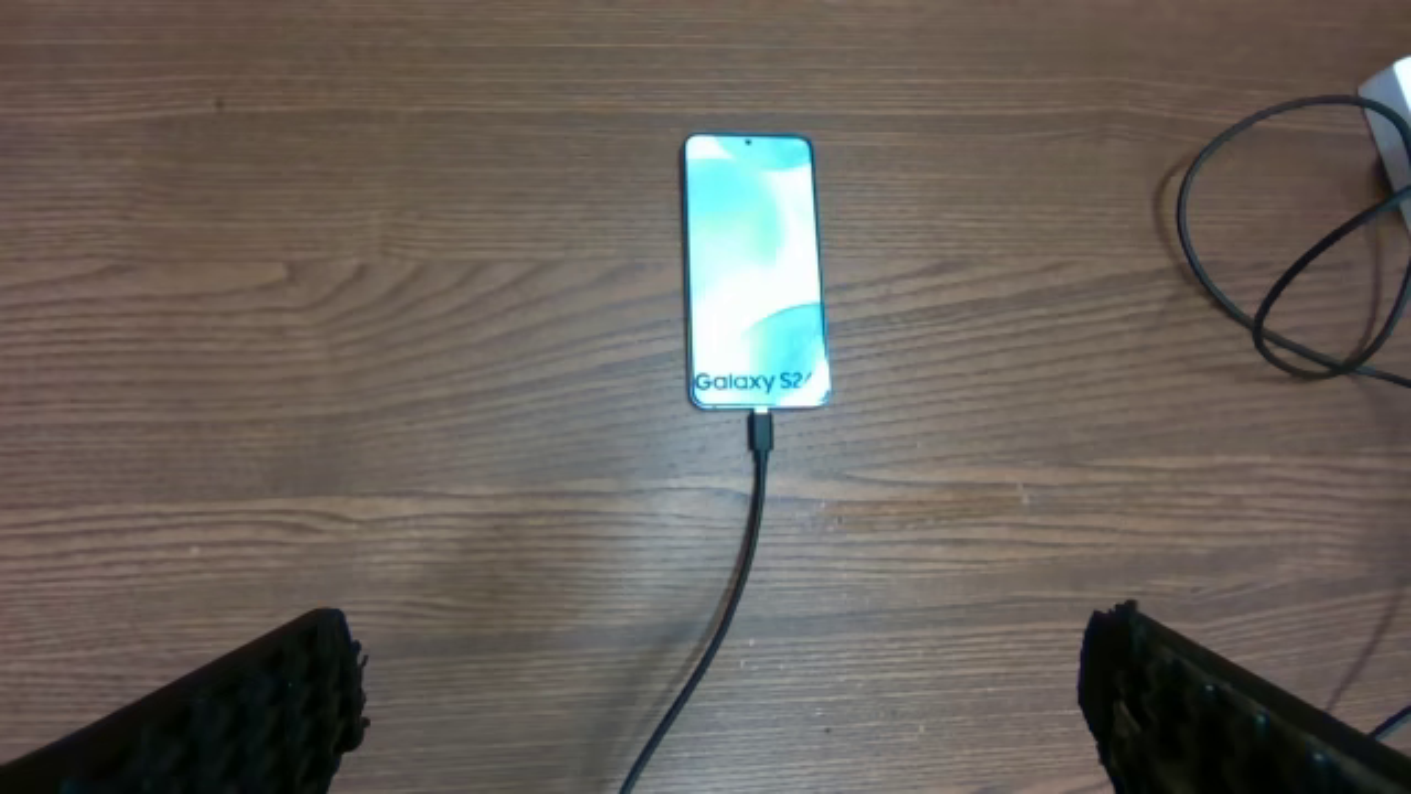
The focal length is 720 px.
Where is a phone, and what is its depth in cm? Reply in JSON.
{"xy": [757, 327], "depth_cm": 38.8}
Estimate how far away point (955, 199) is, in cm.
42.8
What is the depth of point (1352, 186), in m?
0.464
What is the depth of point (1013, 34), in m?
0.456
